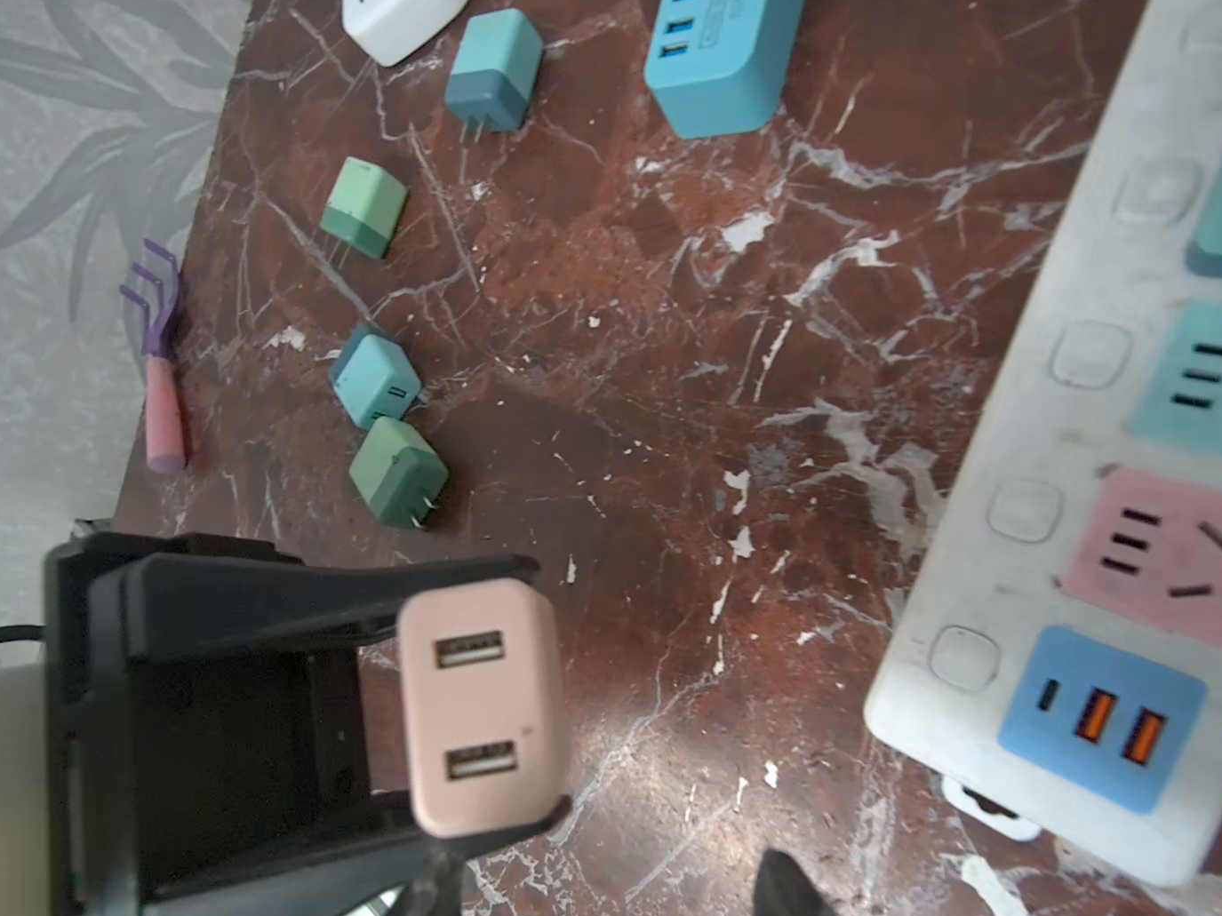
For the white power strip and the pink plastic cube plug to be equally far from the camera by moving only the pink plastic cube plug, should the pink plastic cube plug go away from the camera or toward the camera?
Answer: Away from the camera.
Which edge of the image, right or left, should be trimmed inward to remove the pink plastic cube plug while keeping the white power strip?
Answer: Left.
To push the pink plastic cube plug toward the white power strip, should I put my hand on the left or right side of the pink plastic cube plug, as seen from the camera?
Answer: Left.
